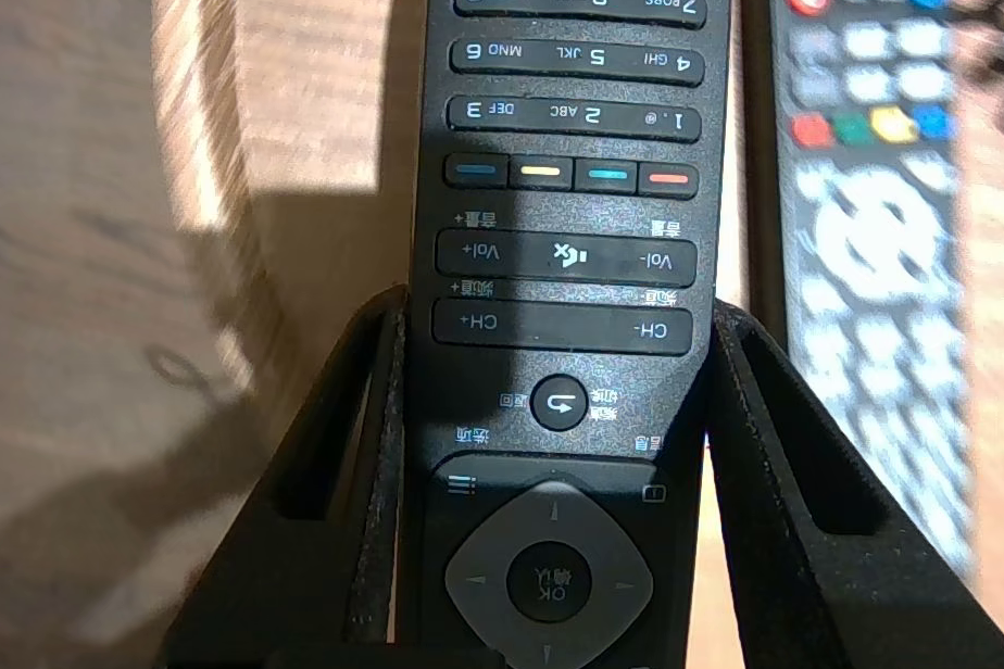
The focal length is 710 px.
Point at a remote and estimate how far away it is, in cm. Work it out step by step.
Position in the image: (576, 35)
Edges: (409, 311), (710, 328)
Apparent span = √((710 − 409)² + (328 − 311)²) = 301 px
Real span ≈ 3.9 cm
Depth = focal length × real span / apparent span = 710 × 3.9 / 301 = 9.2 cm
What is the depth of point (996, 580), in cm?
21.6
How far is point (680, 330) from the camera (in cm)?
9.1
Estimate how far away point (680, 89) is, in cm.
9.3
